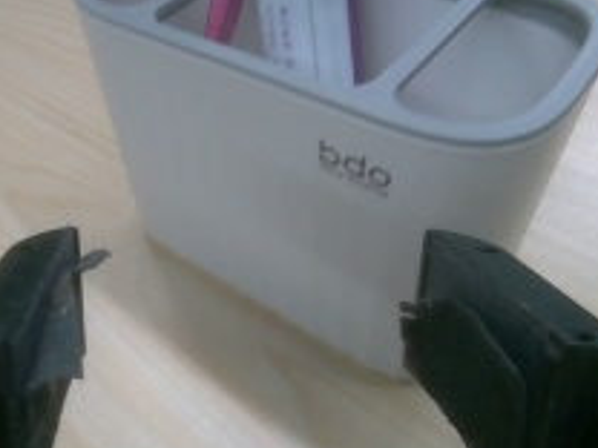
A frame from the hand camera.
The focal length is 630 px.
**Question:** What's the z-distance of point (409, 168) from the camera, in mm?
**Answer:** 149

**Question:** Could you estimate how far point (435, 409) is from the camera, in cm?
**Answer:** 22.2

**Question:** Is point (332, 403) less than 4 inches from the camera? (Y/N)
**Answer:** N

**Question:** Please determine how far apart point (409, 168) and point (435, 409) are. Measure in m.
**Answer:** 0.107

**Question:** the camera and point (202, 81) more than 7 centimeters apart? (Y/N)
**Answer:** Y

